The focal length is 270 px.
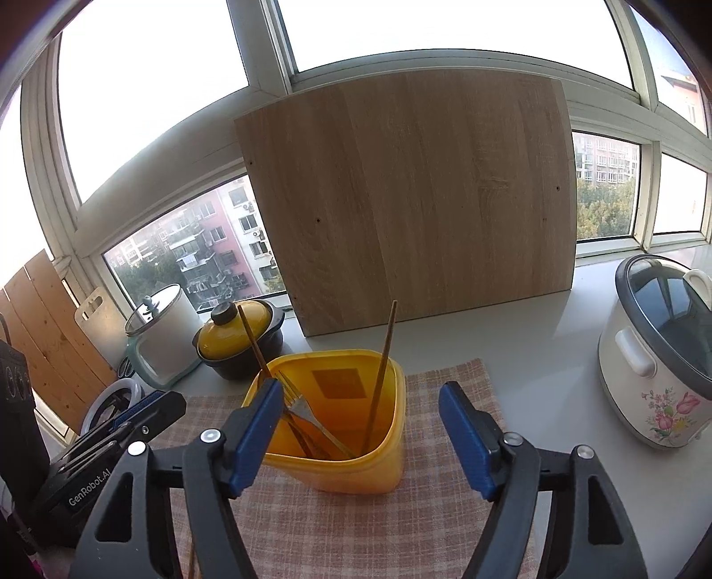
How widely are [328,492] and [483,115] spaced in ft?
1.84

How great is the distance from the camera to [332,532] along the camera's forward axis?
0.760ft

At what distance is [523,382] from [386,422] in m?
0.20

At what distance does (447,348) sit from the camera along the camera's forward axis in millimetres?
416

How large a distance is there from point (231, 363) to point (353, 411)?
226mm

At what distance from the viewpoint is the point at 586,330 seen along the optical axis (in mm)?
353

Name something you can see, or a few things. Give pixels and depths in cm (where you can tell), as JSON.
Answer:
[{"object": "checked cloth", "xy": [337, 534], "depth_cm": 22.9}, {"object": "board", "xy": [408, 201], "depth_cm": 38.6}, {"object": "yellow tub", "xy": [346, 466], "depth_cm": 16.9}, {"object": "fork", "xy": [306, 412]}]

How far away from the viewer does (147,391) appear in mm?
488

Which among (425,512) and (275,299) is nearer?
(425,512)

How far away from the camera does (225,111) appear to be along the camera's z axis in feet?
1.08

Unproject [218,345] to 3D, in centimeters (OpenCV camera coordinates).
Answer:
(-23.5, 6.0, 41.5)

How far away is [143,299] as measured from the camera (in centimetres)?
45.0

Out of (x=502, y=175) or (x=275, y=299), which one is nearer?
(x=502, y=175)

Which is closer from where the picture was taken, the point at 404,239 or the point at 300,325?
the point at 404,239

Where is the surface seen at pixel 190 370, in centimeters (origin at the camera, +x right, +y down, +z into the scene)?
(-36.7, 13.2, 50.8)

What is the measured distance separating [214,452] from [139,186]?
60.7cm

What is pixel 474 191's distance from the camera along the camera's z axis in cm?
36.9

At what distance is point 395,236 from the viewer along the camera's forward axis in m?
0.42
